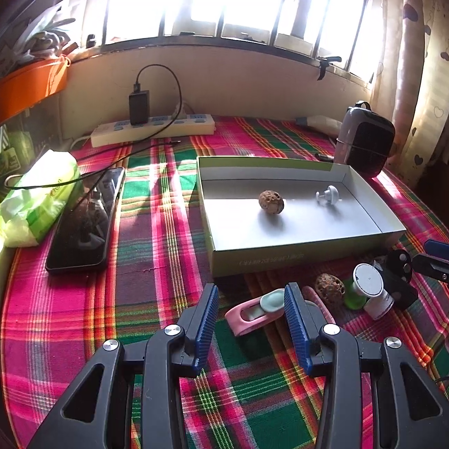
**Question:** Which side of the white knob would you tap to send it toward the middle of the picture, right or left?
**Answer:** right

**Question:** Is the white knob's pixel x-coordinate less than half the image width?
**Answer:** no

**Question:** Hooking the shallow box at <299, 257> and towing it rightward across the picture would take it which way, away from the centre or toward the centre?
**Answer:** away from the centre

**Question:** If the shallow box at <299, 257> were pushed directly toward the centre of the photo, which way would it move in the image, left or right?
**Answer:** left

